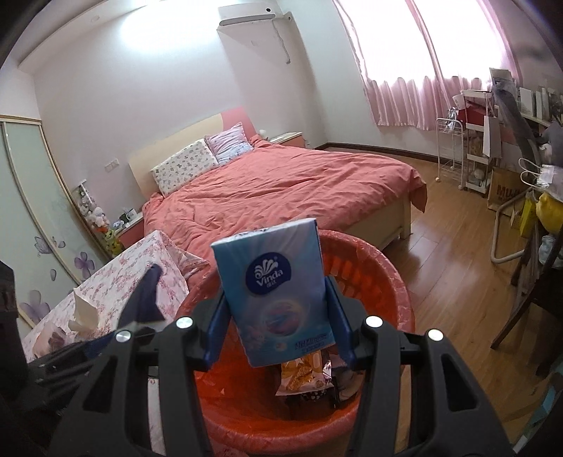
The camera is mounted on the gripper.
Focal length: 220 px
1. How far is the red bin at (x=401, y=302) away from the point at (x=354, y=168)?
96.2 cm
2. Estimate the camera's range to the red bin at (x=401, y=302).
16.8 cm
3. For this image, determine the depth of the point at (x=264, y=264).
9.5 cm
4. which is deeper the point at (x=457, y=237) or the point at (x=203, y=388)
the point at (x=457, y=237)
5. By what amount is the point at (x=447, y=179) deeper than the blue tissue pack at (x=271, y=292)?
137.6 cm
